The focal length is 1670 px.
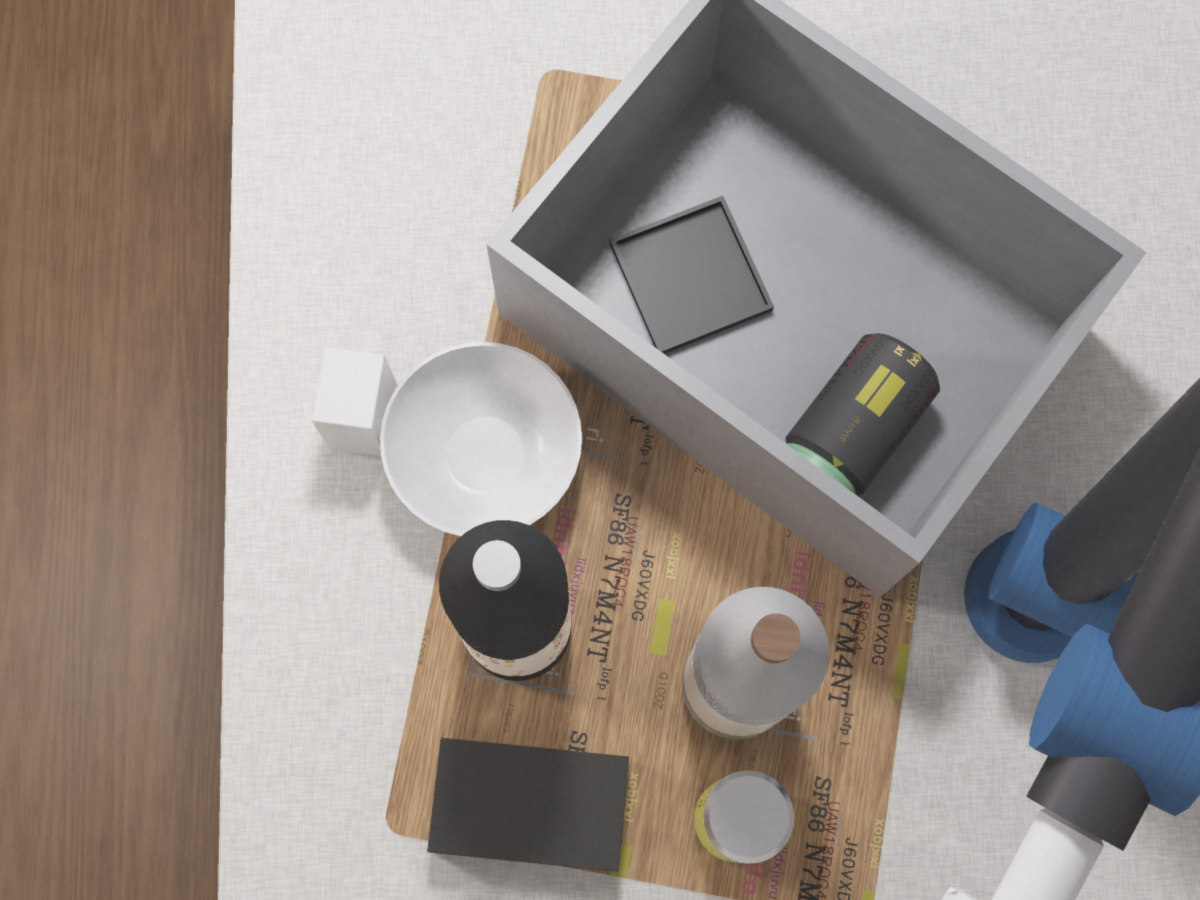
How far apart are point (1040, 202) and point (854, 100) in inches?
6.78

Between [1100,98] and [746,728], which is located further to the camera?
[1100,98]

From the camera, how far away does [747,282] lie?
143.1 cm

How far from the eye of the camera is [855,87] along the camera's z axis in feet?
4.34

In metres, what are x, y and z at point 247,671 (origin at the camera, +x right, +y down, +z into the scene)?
(-0.287, 0.180, 1.359)

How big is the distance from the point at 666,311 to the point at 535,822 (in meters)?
0.44

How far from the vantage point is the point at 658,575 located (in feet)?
4.52

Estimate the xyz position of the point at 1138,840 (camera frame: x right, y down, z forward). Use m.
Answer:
(0.429, 0.311, 1.330)

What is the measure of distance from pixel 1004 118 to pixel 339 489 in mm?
665

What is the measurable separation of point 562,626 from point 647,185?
43.8cm

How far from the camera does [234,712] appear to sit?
1351mm

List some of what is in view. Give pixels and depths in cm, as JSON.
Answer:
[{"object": "can", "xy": [744, 817], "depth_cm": 121.3}, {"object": "jar", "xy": [865, 410], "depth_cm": 132.8}]

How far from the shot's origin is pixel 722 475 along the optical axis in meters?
1.38

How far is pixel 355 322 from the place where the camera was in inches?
56.23

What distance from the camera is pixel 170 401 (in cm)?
207.0

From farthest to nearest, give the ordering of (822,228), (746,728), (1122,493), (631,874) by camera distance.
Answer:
(822,228), (631,874), (746,728), (1122,493)

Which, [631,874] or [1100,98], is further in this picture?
[1100,98]

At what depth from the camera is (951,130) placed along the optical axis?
1.29 metres
